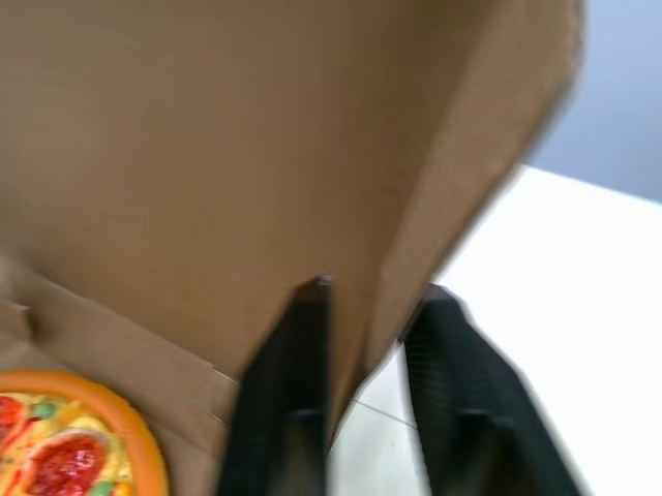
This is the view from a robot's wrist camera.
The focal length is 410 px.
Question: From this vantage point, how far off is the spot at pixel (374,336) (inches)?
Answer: 3.1

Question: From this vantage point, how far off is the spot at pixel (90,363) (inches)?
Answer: 9.1

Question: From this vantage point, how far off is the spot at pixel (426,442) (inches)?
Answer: 2.8

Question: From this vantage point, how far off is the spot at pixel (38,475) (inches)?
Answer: 7.3

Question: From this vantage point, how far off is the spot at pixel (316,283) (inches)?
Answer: 3.3

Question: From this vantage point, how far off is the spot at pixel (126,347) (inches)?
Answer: 8.9

